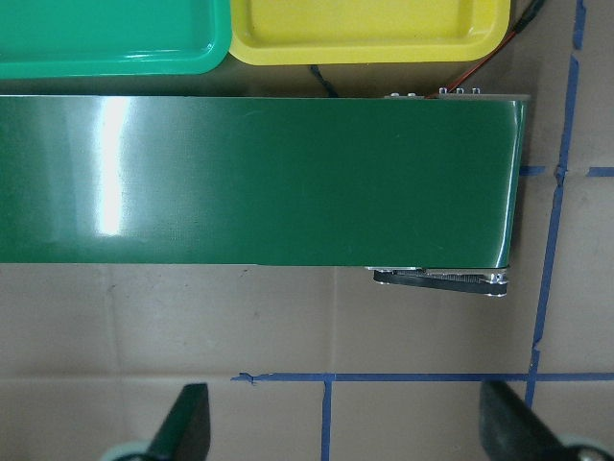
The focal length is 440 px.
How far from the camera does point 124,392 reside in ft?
1.70

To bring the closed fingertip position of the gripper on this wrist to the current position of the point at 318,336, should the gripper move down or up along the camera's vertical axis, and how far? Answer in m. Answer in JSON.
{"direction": "down", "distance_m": 0.064}

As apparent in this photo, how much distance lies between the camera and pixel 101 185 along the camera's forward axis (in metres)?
0.39

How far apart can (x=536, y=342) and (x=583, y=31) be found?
1.092ft

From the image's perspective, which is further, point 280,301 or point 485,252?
point 280,301

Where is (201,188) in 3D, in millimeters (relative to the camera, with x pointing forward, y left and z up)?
(390, 97, 34)

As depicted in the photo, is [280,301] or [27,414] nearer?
[280,301]

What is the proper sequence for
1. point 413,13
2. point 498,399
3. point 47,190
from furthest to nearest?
point 413,13 > point 47,190 > point 498,399

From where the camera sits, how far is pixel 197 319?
0.50m

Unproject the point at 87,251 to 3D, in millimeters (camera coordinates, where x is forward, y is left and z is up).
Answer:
(402, 204, -21)

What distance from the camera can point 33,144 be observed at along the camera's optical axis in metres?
0.38

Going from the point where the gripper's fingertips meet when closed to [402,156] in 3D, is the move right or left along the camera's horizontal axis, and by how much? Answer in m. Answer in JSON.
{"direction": "right", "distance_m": 0.067}

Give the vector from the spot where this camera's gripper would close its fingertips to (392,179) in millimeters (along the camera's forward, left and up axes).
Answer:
(230, -59, 103)

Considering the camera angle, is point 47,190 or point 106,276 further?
point 106,276

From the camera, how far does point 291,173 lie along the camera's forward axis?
1.272 ft

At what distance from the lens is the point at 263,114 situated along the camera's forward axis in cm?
37.6

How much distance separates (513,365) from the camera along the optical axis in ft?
1.69

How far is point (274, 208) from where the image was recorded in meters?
0.40

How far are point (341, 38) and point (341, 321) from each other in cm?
29.6

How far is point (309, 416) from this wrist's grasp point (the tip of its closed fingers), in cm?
40.5

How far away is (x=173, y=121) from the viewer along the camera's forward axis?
0.38 m

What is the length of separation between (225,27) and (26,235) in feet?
0.85

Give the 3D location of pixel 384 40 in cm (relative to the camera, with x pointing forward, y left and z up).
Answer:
(42.2, -6.8, 17.8)

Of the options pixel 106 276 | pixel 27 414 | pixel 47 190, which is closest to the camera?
pixel 47 190

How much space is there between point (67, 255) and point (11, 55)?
0.674ft

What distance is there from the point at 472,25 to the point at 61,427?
636 mm

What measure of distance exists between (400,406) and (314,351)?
126mm
